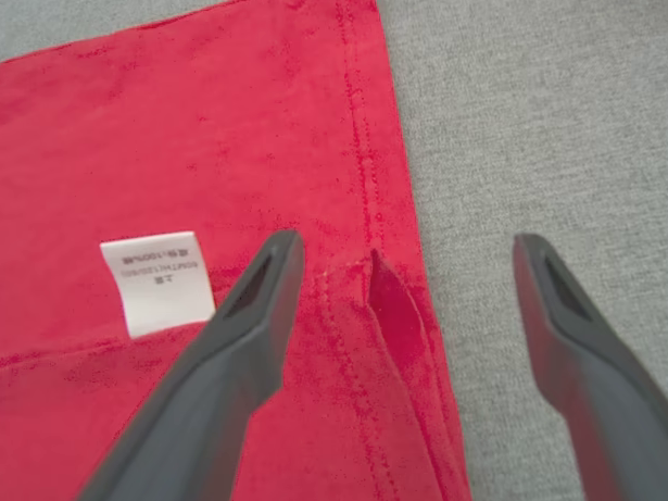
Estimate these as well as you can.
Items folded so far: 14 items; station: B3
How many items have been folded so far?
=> So far, 14 items have been folded.
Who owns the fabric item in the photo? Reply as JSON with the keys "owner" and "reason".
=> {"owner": null, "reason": "The photo can't show who owns it."}
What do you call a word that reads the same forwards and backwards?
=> A word that reads the same in both directions is called a palindrome.
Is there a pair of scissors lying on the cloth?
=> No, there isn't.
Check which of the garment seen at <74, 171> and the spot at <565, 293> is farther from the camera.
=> garment seen at <74, 171>
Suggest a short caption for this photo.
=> Gripper above red fabric
